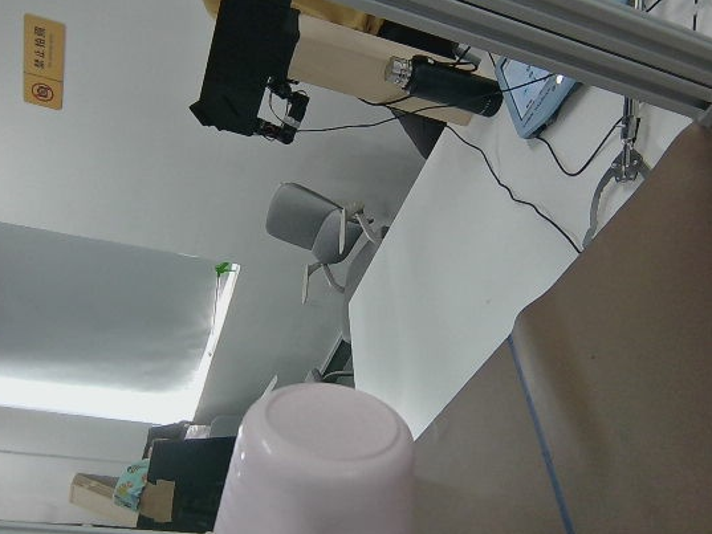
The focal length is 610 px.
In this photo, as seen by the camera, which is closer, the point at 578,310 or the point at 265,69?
the point at 578,310

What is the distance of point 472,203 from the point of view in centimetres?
121.2

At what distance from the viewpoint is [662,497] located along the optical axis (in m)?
0.55

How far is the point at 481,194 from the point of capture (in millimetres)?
1183

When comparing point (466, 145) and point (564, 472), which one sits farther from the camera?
point (466, 145)

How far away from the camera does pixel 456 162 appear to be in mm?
1308

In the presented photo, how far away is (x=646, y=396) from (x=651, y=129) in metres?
0.37

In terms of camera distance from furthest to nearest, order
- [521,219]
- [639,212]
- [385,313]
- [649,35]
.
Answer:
1. [385,313]
2. [521,219]
3. [639,212]
4. [649,35]

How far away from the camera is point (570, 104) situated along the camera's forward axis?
95.8cm

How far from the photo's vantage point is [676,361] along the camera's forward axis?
0.56m

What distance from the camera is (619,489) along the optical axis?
0.60m

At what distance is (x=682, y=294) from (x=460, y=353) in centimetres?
61.1

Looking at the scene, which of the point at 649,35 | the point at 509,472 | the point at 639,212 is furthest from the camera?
the point at 509,472

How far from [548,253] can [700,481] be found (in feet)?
1.55

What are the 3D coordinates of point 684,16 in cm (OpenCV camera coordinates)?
(41.1, -31.3, 76.4)

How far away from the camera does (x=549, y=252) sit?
3.104 ft

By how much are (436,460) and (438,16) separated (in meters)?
0.69

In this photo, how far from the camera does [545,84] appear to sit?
3.217ft

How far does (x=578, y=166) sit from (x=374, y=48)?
18.98 inches

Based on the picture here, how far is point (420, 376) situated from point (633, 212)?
2.393 feet

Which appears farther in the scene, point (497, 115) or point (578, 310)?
point (497, 115)

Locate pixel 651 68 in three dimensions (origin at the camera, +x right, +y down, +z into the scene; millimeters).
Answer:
(245, -165, 508)

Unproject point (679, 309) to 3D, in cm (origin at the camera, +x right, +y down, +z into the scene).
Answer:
(29.7, 3.9, 57.0)
